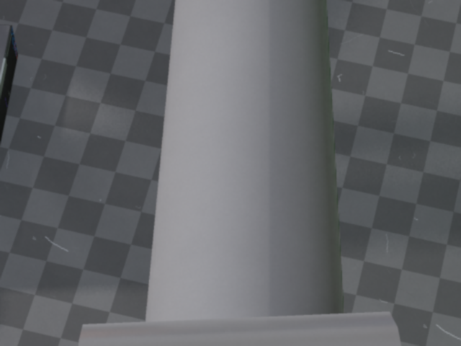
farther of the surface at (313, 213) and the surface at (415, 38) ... surface at (415, 38)
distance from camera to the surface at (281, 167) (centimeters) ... 44.4
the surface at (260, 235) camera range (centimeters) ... 41.7
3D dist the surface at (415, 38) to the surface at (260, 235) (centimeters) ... 48.9
